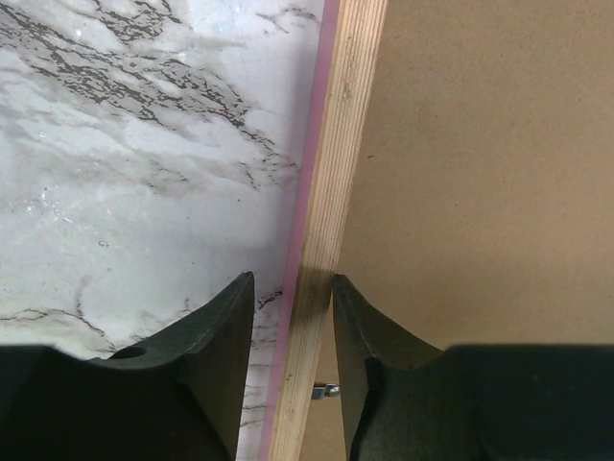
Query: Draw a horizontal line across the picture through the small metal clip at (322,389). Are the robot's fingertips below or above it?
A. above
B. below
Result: A
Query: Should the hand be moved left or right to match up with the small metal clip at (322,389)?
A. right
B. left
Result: A
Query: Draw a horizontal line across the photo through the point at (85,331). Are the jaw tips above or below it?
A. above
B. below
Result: A
